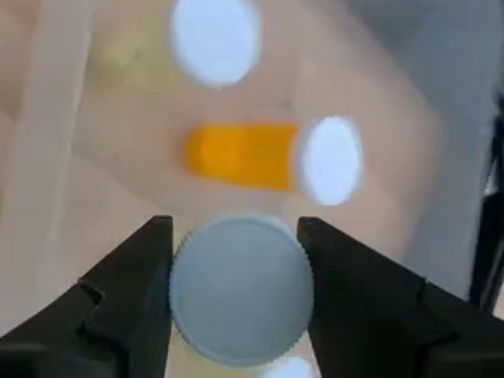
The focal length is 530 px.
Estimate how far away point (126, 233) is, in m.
0.19
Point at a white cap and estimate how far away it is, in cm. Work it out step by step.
Location: (241, 288)
Endpoints: (241, 217), (241, 365)
Span in the image = 365 - 217 = 148 px
Actual span ≈ 2.6 cm
Depth = focal length · actual span / span in the image = 530 · 2.6 / 148 = 9.3 cm
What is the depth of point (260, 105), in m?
0.23
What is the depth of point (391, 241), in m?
0.28
